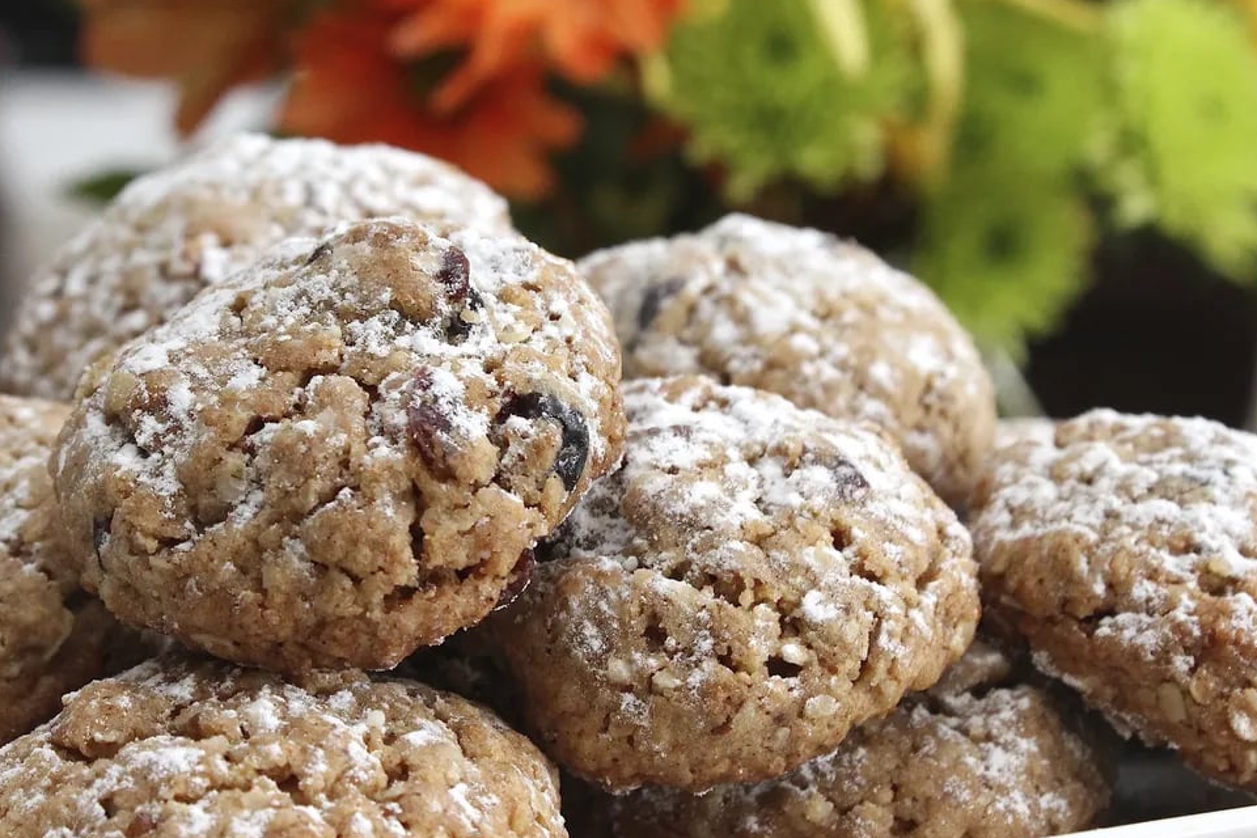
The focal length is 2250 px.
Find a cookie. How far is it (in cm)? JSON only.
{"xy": [341, 447], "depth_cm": 20.5}
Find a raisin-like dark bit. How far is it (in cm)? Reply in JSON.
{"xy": [427, 424], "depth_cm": 20.3}
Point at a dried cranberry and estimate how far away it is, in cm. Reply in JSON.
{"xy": [564, 423], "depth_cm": 20.7}
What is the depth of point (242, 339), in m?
0.216
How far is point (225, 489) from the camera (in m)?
0.206
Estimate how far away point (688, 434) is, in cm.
22.7
